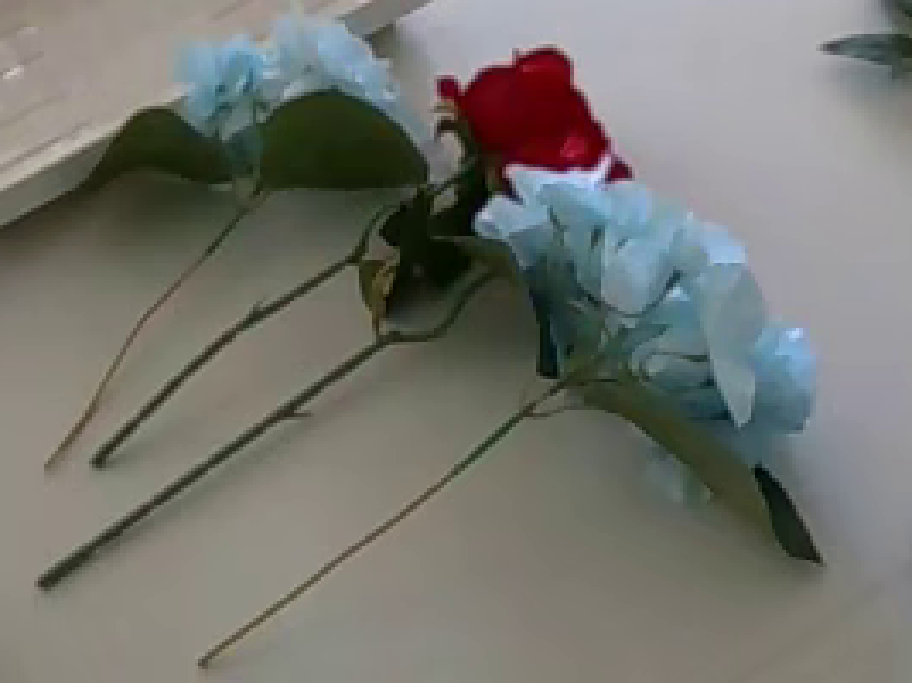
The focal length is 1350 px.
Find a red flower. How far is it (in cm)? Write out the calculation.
Pixel: (531, 110)
Endpoints: (481, 156), (587, 99)
Apparent span = √((587 − 481)² + (156 − 99)²) = 120 px
Physical span ≈ 6.1 cm
Depth = focal length × physical span ÷ apparent span = 1350 × 6.1 ÷ 120 = 68.6 cm
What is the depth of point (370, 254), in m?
0.719
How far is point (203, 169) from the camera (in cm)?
76.9
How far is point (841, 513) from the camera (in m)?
0.561
